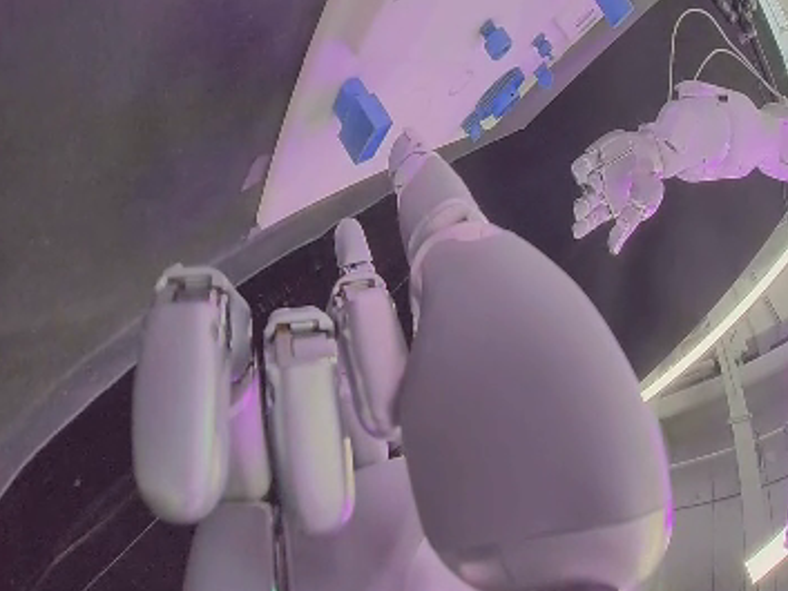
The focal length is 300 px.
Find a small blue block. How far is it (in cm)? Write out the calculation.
Location: (360, 105)
Opposite edges: (339, 133), (380, 105)
Apparent size = √((380 − 339)² + (133 − 105)²) = 50 px
True size ≈ 2.1 cm
Distance from the camera = focal length × true size ÷ apparent size = 300 × 2.1 ÷ 50 = 12.6 cm
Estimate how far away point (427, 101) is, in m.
0.20
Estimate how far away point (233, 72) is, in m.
0.08
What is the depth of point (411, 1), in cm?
8.4
